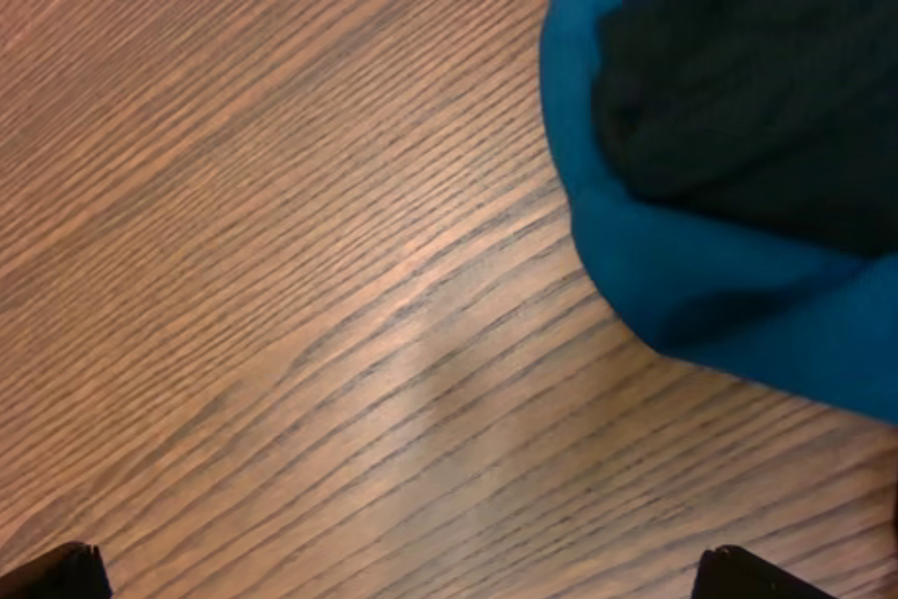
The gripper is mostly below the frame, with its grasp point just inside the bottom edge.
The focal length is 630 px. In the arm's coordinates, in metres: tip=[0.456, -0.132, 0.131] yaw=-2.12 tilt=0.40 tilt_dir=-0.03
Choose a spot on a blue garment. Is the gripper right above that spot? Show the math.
Blue garment: at (794, 310)
Going straight down, the gripper lands at: (477, 412)
Gap right in the picture ≈ 0.087 m
Gap up in the picture ≈ 0.039 m
Picture right, in the arm's axes = (cos(yaw), sin(yaw)) = (cos(-2.12), sin(-2.12)) = (-0.522, -0.853)
Picture up, in the arm's axes = (-sin(yaw), cos(yaw)) = (0.853, -0.522)
Move = gap right * picture right + gap up * picture up = 0.087 * (-0.522, -0.853) + 0.039 * (0.853, -0.522) = (-0.012, -0.095) m
New position = tip + move = (0.456, -0.132) + (-0.012, -0.095) = (0.444, -0.227) m
Length of the move = sqrt((-0.012)^2 + (-0.095)^2) = 0.096 m
Lined up (within 0.02 m)? 0.096 >= 0.02, so no
